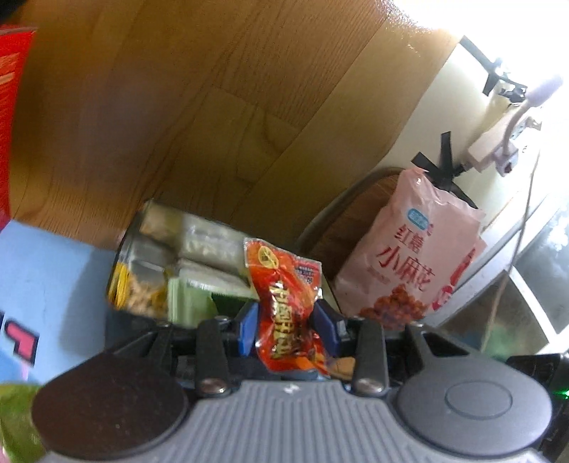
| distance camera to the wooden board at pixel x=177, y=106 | 0.190m |
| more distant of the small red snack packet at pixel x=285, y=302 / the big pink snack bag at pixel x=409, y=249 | the big pink snack bag |
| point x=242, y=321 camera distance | 0.103m |
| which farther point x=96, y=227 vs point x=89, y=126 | point x=96, y=227 |
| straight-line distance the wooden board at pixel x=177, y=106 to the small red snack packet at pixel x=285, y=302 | 0.182m |
